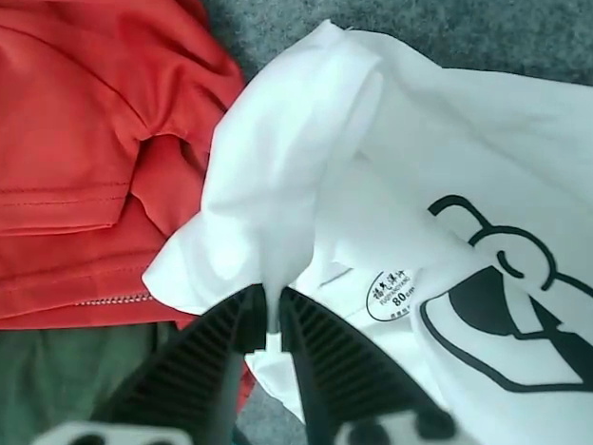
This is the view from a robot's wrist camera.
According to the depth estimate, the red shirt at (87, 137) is 7.0 inches from the camera.
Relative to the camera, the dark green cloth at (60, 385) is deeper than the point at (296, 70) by 1.6 inches.
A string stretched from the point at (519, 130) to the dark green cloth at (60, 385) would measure 8.4 inches.
